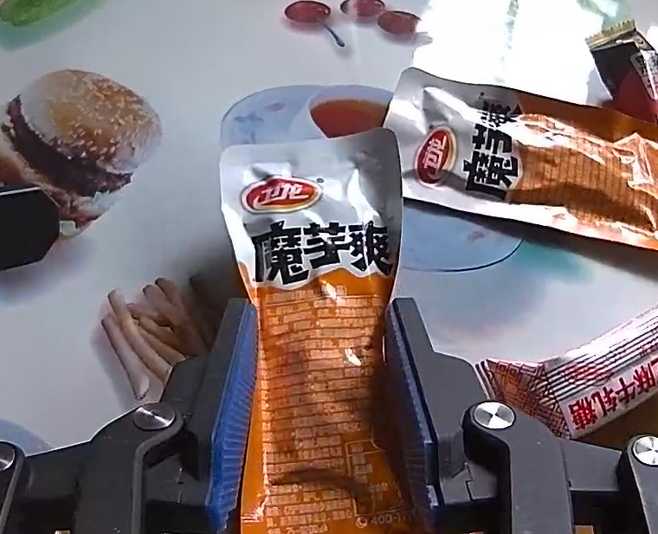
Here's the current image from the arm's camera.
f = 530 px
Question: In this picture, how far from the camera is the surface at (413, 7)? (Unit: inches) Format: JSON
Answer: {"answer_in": 8.4}

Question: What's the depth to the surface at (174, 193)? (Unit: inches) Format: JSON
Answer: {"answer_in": 6.6}

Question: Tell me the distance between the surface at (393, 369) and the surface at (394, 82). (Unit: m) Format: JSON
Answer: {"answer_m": 0.121}

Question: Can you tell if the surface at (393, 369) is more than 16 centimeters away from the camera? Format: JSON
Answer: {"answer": false}

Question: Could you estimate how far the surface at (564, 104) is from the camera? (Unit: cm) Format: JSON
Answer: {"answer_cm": 16.6}

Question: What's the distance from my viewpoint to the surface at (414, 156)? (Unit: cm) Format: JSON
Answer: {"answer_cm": 16.6}

